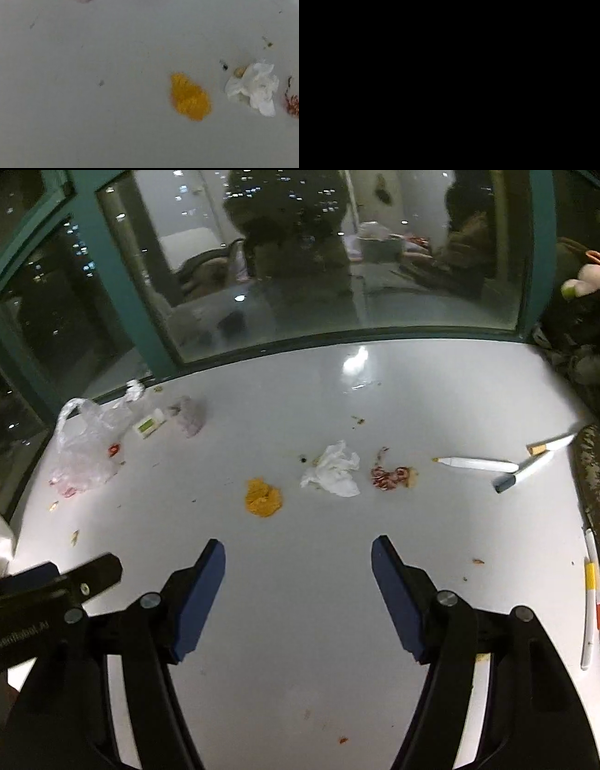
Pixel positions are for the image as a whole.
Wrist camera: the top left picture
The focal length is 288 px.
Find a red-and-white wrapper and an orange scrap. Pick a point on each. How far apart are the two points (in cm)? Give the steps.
Red-and-white wrapper: at (298, 105), depth ≈ 32.9 cm
Orange scrap: at (190, 97), depth ≈ 31.7 cm
Difference in the image plane ≈ 15.4 cm
Depth difference = 32.9 − 31.7 = 1.2 cm
Total distance = √(difference in the image plane² + depth difference²) = √(15.4² + 1.2²) = 15.4 cm
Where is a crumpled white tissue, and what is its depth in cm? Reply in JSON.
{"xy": [253, 88], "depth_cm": 31.3}
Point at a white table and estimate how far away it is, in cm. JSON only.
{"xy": [110, 165], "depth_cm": 27.6}
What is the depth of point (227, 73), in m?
0.340
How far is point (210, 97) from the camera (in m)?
0.320
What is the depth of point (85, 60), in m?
0.326
